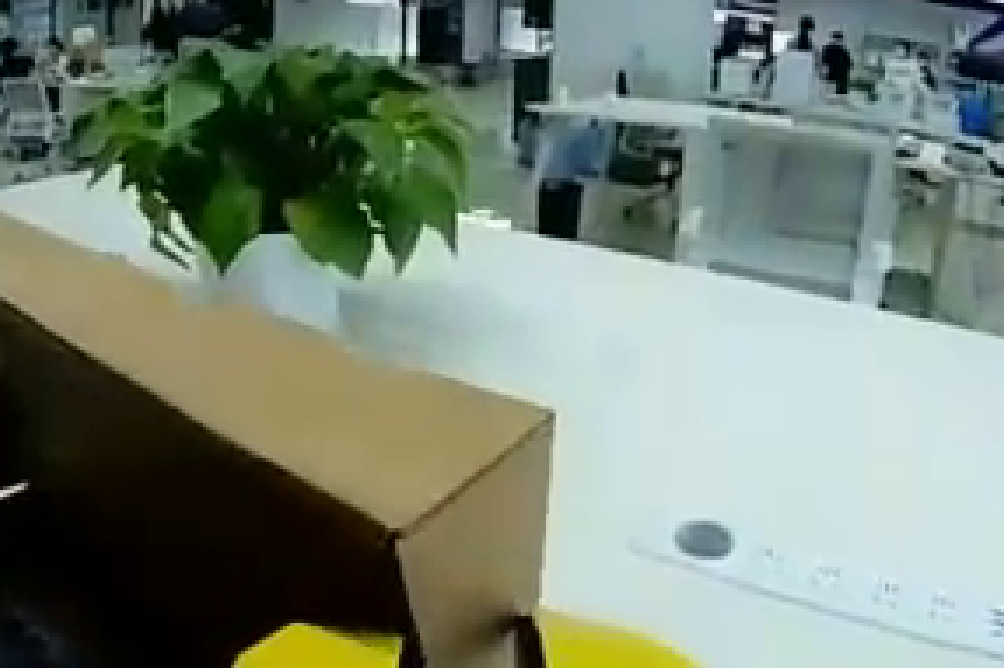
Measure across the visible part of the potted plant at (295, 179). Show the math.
True size ≈ 24.1 cm
Edges: (209, 47), (358, 275)
Size in the image = sqrt((358 - 209)^2 + (275 - 47)^2) = 272 px
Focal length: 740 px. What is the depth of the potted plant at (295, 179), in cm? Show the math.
Distance = focal length * true size / size in the image = 740 * 24.1 / 272 = 65.6 cm
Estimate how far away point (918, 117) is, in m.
4.748
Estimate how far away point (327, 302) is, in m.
0.742
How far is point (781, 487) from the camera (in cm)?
50.1
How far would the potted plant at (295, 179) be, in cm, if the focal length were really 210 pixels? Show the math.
Distance = focal length * true size / size in the image = 210 * 24.1 / 272 = 18.6 cm
